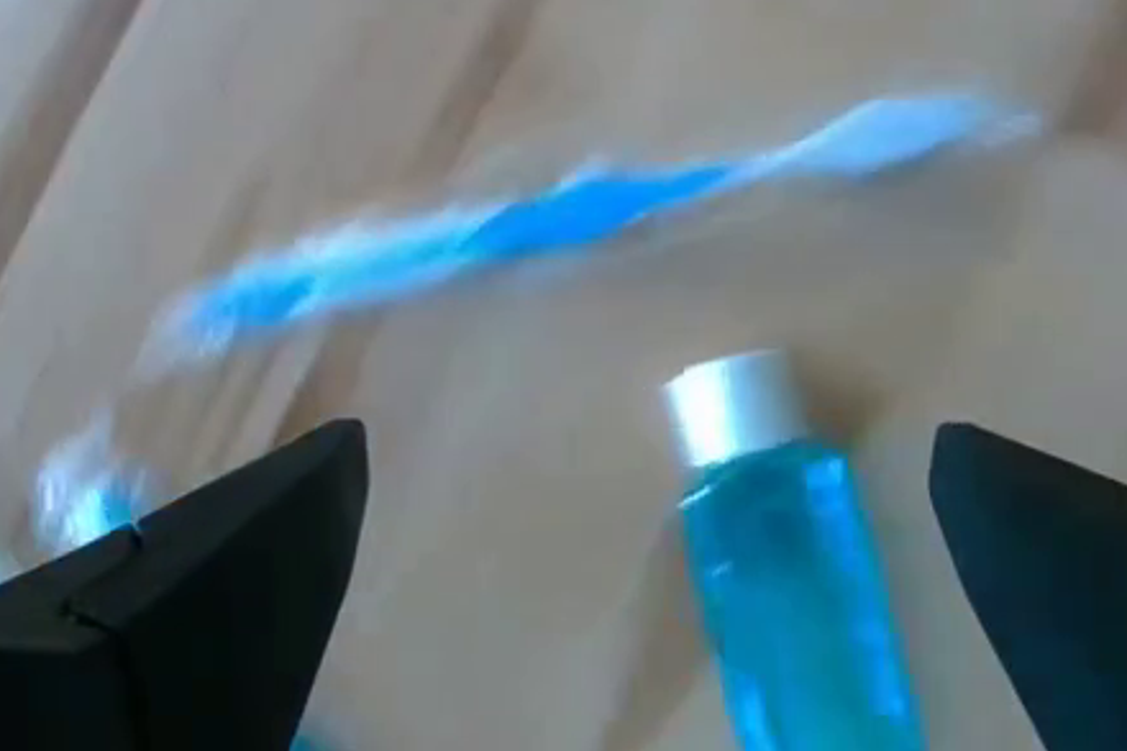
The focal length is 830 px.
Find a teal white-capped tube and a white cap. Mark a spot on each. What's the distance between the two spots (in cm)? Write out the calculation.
Teal white-capped tube: pixel (779, 542), depth ≈ 17.2 cm
White cap: pixel (733, 403), depth ≈ 17.4 cm
Offset across the image ≈ 3.0 cm
Depth offset = 17.4 - 17.2 = 0.2 cm
Total distance = sqrt(offset across the image^2 + depth offset^2) = sqrt(3.0^2 + 0.2^2) = 3.0 cm
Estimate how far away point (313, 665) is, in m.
0.09
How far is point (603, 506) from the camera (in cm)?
19.3
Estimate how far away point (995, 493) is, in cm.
8.9
